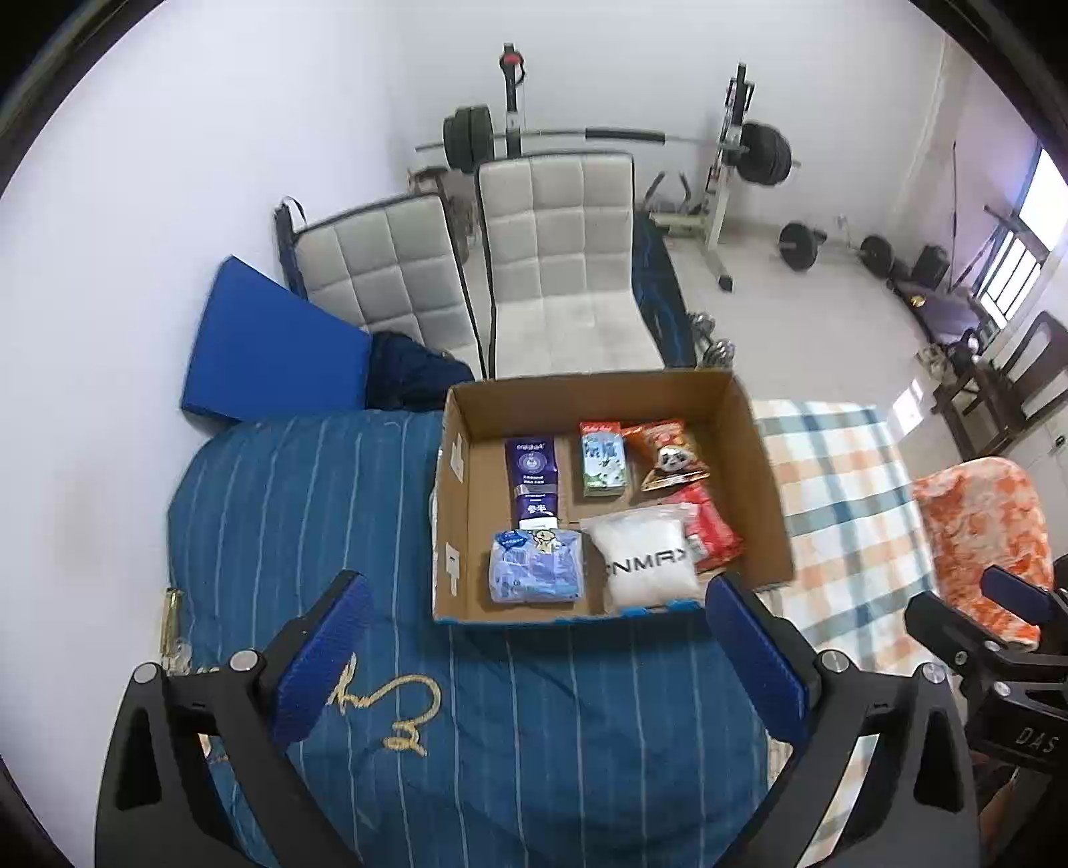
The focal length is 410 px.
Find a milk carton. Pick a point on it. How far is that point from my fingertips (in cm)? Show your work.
Where the fingertips would meet: pixel (537, 557), depth ≈ 13.1 cm
Milk carton: pixel (603, 461), depth ≈ 46.4 cm
Ahead = object depth - fingertip depth = 46.4 - 13.1 = 33.3 cm
Right of the fingertips ≈ 7.5 cm
Down from the fingertips ≈ -2.2 cm
Total distance = √(ahead² + right² + down²) = √(33.3² + 7.5² + (-2.2)²) = 34.2 cm
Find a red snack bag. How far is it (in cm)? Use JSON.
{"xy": [715, 531], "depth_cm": 40.3}
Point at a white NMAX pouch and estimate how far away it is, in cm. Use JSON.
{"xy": [645, 568], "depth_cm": 36.8}
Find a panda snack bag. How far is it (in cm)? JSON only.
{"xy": [668, 455], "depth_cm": 44.0}
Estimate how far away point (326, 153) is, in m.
0.805
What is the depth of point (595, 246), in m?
0.975
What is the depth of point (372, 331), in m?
0.935
